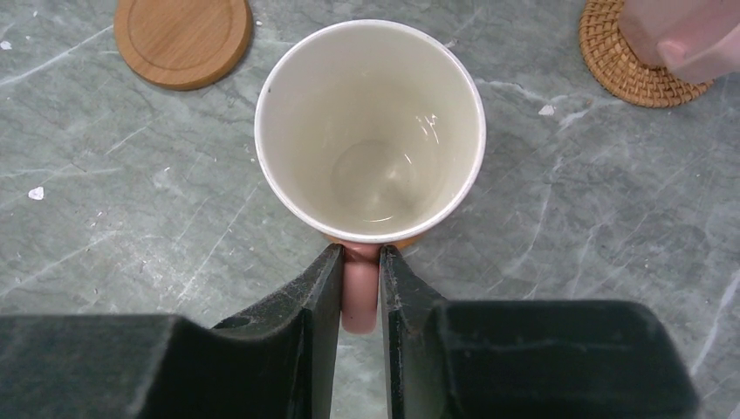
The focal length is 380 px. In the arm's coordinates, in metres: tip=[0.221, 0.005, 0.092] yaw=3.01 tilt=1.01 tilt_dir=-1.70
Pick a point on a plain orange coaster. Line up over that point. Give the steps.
Plain orange coaster: at (181, 37)
Where the gripper would land: (362, 255)
Offset right in the image ≈ -0.124 m
Offset up in the image ≈ 0.144 m
Image right, in the arm's axes = (cos(yaw), sin(yaw)) = (cos(3.01), sin(3.01)) = (-0.991, 0.131)
Image up, in the arm's axes = (-sin(yaw), cos(yaw)) = (-0.131, -0.991)
Move = offset right × image right + offset up × image up = -0.124 × (-0.991, 0.131) + 0.144 × (-0.131, -0.991) = (0.104, -0.159) m
New position = tip + move = (0.221, 0.005) + (0.104, -0.159) = (0.325, -0.154) m
Length of the move = √(0.104² + (-0.159)²) = 0.190 m
Lined up before moving (within 0.02 m)? 0.190 ≥ 0.02, so no
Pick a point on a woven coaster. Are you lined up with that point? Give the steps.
Woven coaster: at (643, 85)
Where the gripper would land: (362, 255)
Offset right in the image ≈ 0.178 m
Offset up in the image ≈ 0.110 m
Image right, in the arm's axes = (cos(yaw), sin(yaw)) = (cos(3.01), sin(3.01)) = (-0.991, 0.131)
Image up, in the arm's axes = (-sin(yaw), cos(yaw)) = (-0.131, -0.991)
Move = offset right × image right + offset up × image up = 0.178 × (-0.991, 0.131) + 0.110 × (-0.131, -0.991) = (-0.191, -0.086) m
New position = tip + move = (0.221, 0.005) + (-0.191, -0.086) = (0.030, -0.081) m
Length of the move = √((-0.191)² + (-0.086)²) = 0.209 m
Lined up (within 0.02 m)? 0.209 ≥ 0.02, so no
